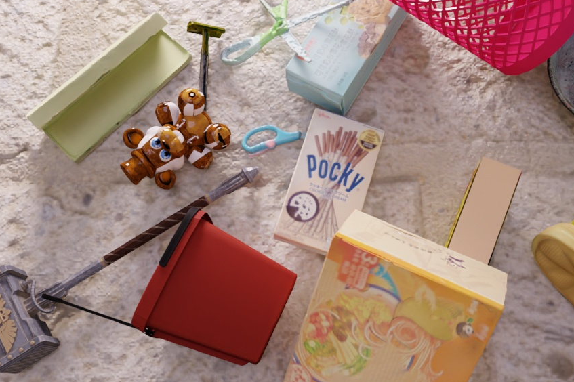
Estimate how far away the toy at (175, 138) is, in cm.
67.9
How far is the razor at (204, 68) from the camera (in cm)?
72.7
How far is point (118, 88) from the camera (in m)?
0.68
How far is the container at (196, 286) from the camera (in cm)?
58.7
